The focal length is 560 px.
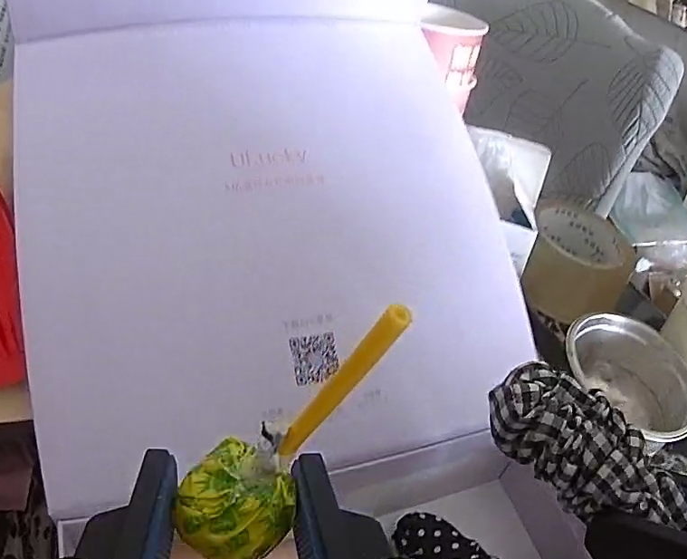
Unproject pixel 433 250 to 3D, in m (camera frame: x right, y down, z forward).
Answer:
(0.041, -0.013, 0.251)

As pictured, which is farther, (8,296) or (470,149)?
(470,149)

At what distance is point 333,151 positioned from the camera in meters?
0.250

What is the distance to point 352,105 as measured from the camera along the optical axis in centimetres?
26.3

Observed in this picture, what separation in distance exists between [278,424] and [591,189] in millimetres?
446

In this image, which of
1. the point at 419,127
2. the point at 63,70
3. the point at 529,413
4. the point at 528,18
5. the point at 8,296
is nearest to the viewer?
the point at 529,413

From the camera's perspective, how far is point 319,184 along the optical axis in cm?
24.2

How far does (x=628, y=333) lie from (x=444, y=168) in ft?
0.553

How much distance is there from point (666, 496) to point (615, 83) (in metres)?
0.486

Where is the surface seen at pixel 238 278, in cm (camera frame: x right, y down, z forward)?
(-4.1, 0.0, 21.7)

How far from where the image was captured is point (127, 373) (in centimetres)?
19.2

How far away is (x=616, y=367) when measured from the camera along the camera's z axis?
0.336 m

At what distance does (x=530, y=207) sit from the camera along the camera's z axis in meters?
0.366

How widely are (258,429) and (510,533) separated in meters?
0.148

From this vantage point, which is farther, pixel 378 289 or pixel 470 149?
pixel 470 149

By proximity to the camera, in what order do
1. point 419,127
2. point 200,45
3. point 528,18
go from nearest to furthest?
point 200,45
point 419,127
point 528,18

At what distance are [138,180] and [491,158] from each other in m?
0.234

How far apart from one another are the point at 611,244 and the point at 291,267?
0.306 m

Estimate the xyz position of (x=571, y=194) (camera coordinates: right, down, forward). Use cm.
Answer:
(24.1, -9.0, 54.4)

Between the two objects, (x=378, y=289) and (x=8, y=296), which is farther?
(x=378, y=289)

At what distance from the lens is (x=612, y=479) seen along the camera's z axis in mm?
130

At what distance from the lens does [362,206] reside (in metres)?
0.246

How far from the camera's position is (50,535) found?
21.4cm
